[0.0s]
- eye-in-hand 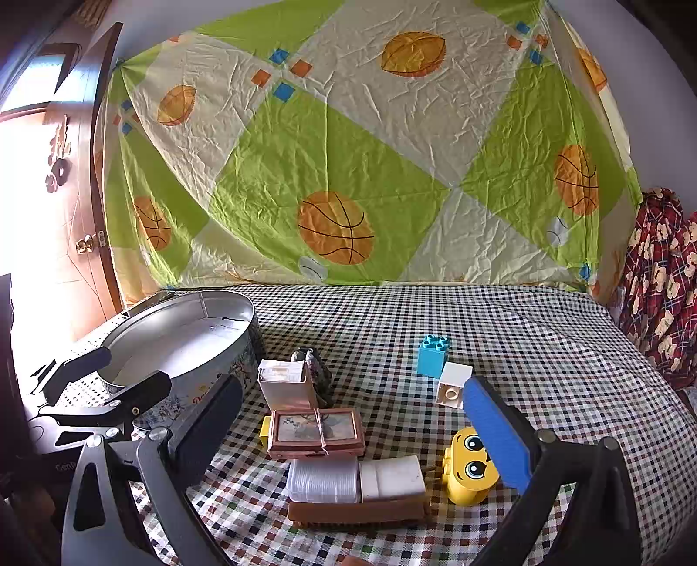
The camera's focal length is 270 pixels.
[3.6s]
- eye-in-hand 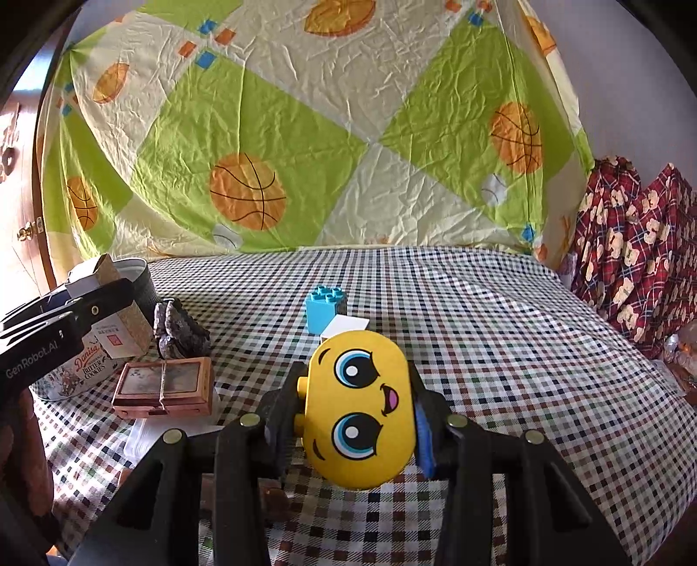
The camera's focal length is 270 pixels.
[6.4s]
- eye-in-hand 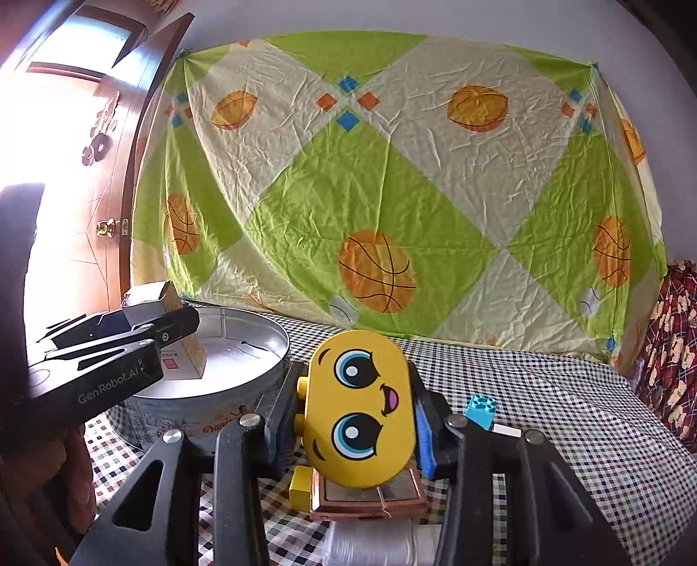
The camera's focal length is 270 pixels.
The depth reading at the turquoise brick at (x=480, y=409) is 24 cm.
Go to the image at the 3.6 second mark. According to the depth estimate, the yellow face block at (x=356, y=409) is 9 cm from the camera.
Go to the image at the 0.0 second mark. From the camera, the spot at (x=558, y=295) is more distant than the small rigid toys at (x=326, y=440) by 25 cm.
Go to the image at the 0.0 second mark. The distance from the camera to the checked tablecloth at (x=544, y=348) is 32 cm.
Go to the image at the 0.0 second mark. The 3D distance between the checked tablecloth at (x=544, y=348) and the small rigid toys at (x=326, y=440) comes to 34 cm.
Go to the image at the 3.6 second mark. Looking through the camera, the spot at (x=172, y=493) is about 4 cm away.
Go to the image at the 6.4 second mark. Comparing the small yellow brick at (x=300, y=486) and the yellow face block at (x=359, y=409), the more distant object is the small yellow brick.
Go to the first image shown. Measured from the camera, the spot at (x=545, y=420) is 21 cm away.
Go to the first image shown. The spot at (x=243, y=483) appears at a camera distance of 17 cm.
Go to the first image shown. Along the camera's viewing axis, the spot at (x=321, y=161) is 47 cm out.
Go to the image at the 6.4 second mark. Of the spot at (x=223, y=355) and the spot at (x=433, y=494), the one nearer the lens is the spot at (x=433, y=494).
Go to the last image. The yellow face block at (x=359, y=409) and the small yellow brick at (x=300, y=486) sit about 12 cm from each other.
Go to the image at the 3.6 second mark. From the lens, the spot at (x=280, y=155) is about 43 cm away.
